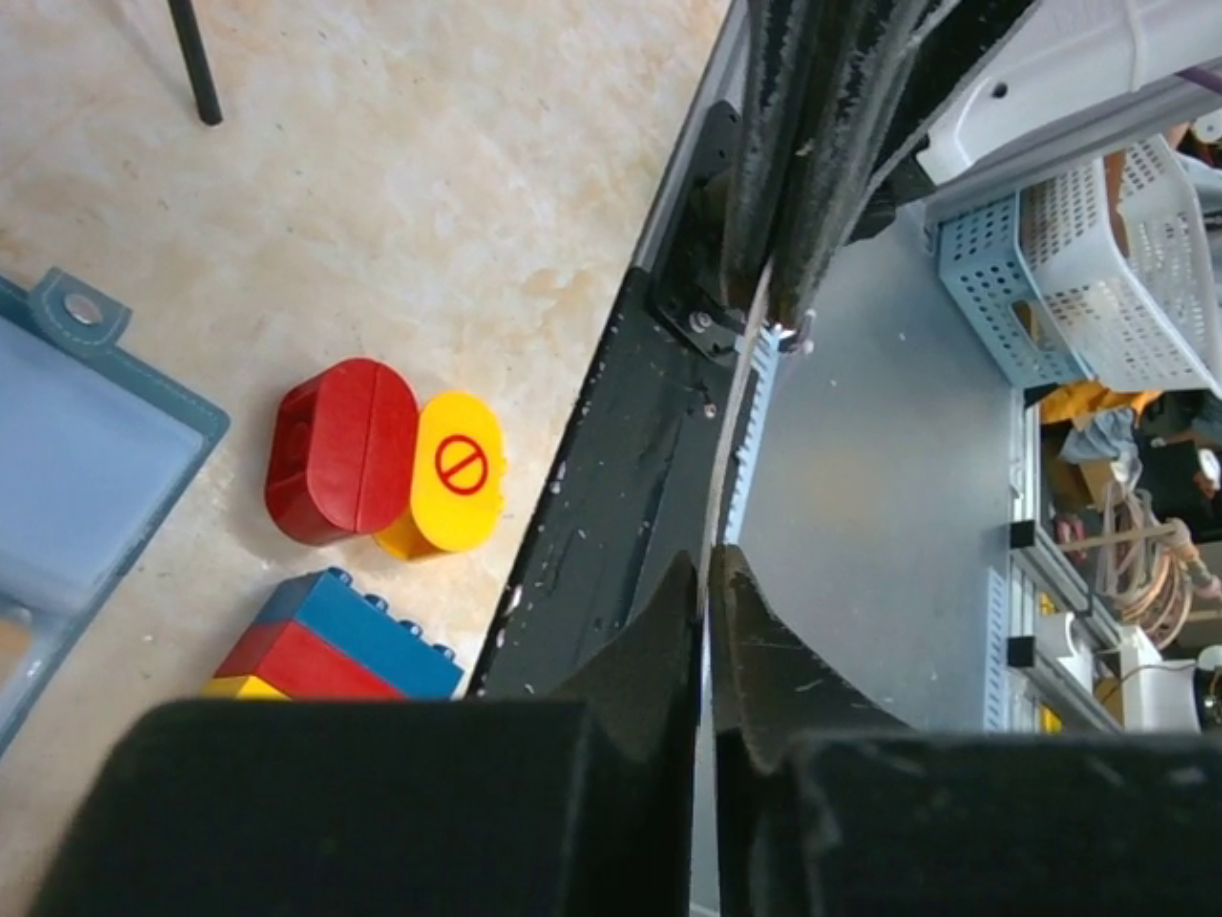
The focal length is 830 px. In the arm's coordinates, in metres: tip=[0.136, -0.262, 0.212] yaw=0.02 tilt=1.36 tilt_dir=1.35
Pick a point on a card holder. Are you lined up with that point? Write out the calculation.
Card holder: pixel (21, 442)
Spot straight below the gripper: (303, 658)
Error right in the picture ~ -0.083 m
Error up in the picture ~ 0.050 m
Picture right, in the arm's axes = (cos(yaw), sin(yaw)) = (cos(0.02), sin(0.02)) = (1.000, 0.020)
Picture up, in the arm's axes = (-sin(yaw), cos(yaw)) = (-0.020, 1.000)
Move = error right * picture right + error up * picture up = -0.083 * (1.000, 0.020) + 0.050 * (-0.020, 1.000) = (-0.084, 0.048) m
Goal = tip + move = (0.136, -0.262) + (-0.084, 0.048) = (0.052, -0.214) m
Distance to move = sqrt((-0.084)**2 + 0.048**2) = 0.097 m
Lined up (within 0.02 m)? 0.097 >= 0.02, so no
